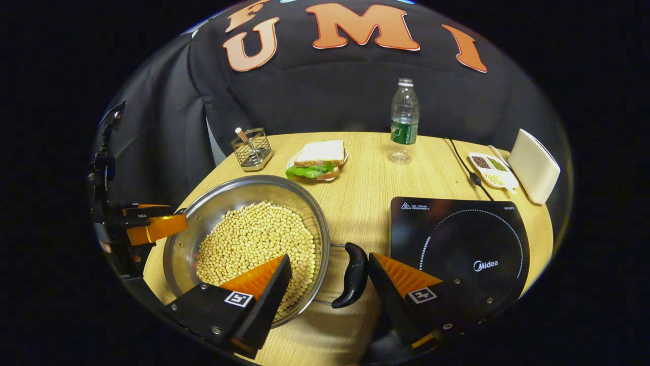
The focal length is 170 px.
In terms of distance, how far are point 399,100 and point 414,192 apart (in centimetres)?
21.9

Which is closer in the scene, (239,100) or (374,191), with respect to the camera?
(374,191)

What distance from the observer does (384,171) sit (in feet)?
1.167

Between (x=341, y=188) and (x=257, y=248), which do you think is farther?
(x=341, y=188)

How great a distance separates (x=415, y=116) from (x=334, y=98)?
14.22 inches

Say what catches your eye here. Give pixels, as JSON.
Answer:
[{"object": "clear plastic bottle", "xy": [404, 121]}, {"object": "flat black induction cooktop", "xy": [459, 239]}]

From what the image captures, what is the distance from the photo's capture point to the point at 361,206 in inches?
11.37

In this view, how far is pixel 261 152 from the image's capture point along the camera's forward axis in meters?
0.439

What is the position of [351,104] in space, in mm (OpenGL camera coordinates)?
(97, 343, -528)

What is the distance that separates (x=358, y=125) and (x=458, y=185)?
17.43 inches

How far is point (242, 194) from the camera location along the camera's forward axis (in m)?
0.265

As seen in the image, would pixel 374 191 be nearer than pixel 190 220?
No

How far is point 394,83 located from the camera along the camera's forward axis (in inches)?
16.14

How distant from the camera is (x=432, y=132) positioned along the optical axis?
1.619 feet

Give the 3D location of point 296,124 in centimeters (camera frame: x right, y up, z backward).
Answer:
(-12.7, 30.6, -65.0)

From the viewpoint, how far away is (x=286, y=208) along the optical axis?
0.855 feet

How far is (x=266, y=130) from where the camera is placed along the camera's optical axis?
2.238 feet

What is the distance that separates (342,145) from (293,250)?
0.305 metres
